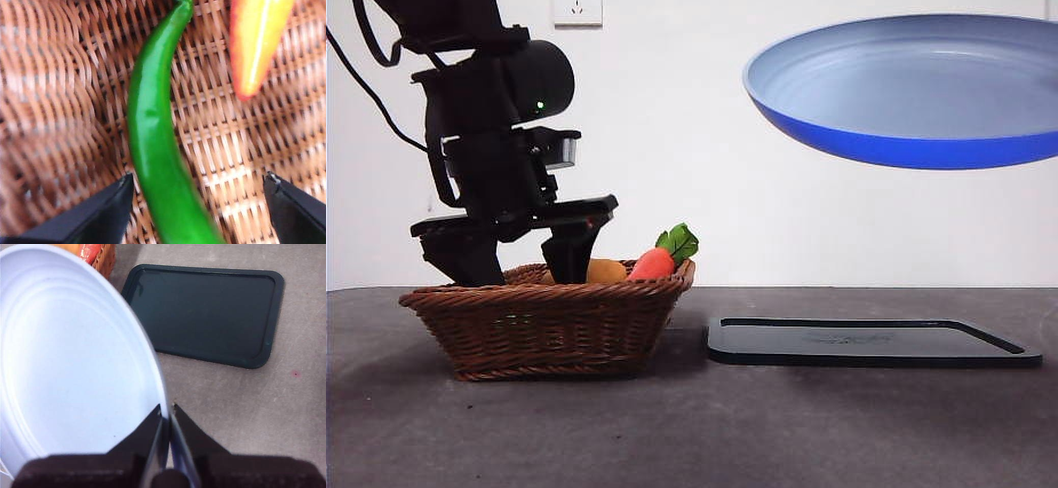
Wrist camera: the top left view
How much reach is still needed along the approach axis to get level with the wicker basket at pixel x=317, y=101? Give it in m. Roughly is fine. 0.05 m
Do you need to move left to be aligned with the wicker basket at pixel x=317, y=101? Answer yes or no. no
